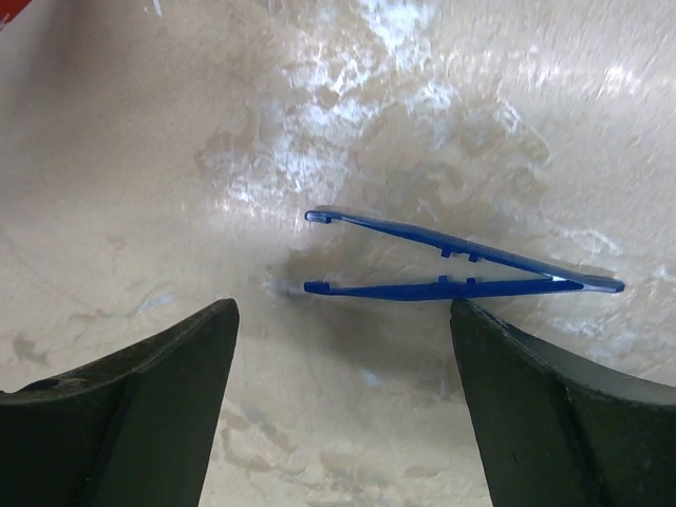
### Is the closest approach of the TCP's axis to the blue tweezers located at column 557, row 279 within 0.03 metres? Yes or no?
no

### i need the depth for the blue tweezers located at column 557, row 279
Report lengths in m. No need to be exact.
approximately 0.14 metres

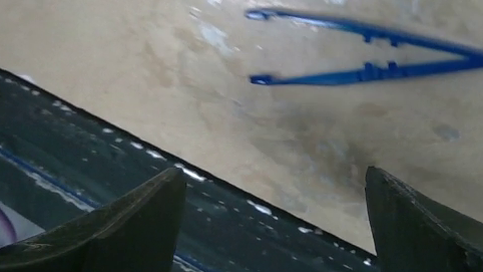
### i need the depth for the blue tweezers located at column 475, row 58
Report lengths in m. No need to be exact.
approximately 0.14 metres

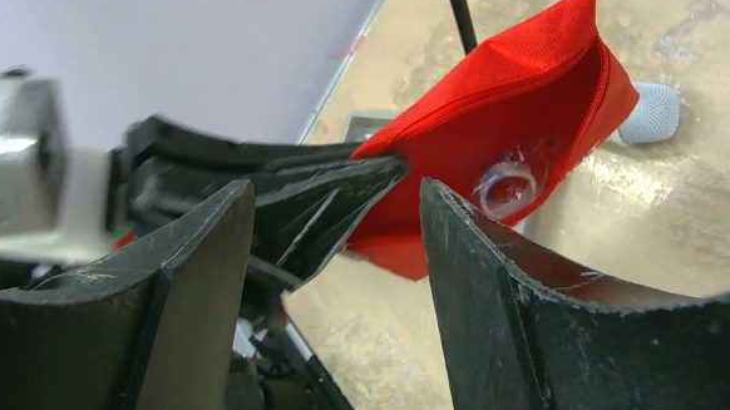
### i need the depth for the red fabric located at column 544, row 85
Report lengths in m. No need to be exact.
approximately 0.22 metres

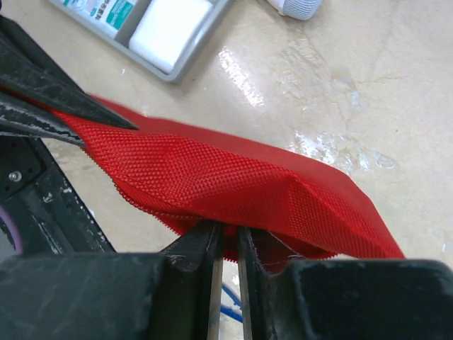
### i need the depth for the red fabric located at column 185, row 173
Report lengths in m. No need to be exact.
approximately 0.09 metres

